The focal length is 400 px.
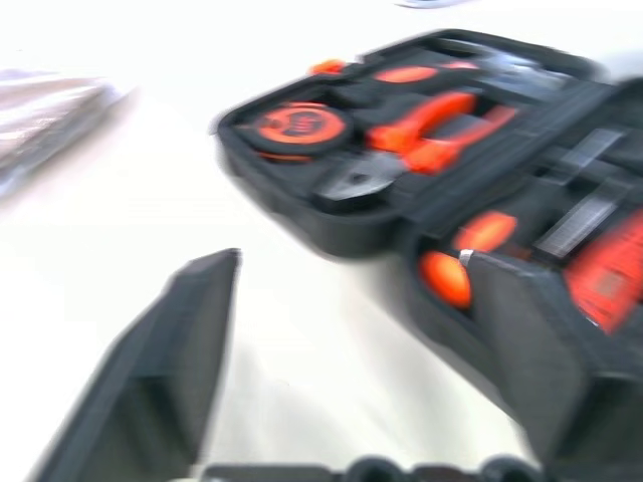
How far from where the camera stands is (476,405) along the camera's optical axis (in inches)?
5.33

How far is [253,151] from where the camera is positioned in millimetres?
217

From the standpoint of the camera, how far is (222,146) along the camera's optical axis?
222mm

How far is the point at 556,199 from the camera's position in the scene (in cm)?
18.4

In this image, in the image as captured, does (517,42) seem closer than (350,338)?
No

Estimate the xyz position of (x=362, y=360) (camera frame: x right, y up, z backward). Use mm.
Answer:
(15, -45, -151)

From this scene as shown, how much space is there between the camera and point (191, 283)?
0.079 metres

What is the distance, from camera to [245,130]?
0.229 meters

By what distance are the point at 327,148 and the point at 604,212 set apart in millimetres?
135

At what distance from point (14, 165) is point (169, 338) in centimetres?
23.7

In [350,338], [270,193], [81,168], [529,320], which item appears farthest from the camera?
[81,168]

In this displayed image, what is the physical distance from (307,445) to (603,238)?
0.148 m

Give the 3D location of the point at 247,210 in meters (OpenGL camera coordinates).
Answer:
(-0.041, 0.017, -0.219)

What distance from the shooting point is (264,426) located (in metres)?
0.133

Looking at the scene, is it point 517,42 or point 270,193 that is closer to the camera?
point 270,193

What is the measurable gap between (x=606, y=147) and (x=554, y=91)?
0.054 meters

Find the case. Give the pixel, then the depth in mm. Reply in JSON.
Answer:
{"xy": [342, 226], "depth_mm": 169}

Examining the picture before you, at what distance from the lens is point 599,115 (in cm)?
22.7
